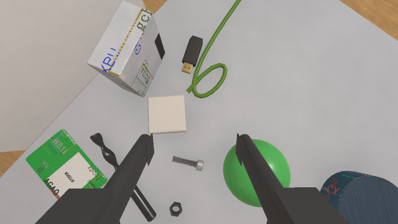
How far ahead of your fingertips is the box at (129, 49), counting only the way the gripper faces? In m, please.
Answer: 0.025
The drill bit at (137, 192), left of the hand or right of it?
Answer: left
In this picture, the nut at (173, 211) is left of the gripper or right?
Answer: left
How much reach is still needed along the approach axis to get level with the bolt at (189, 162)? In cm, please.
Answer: 4.0
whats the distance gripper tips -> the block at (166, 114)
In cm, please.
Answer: 4.9
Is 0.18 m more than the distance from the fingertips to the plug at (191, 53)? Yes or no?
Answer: Yes.
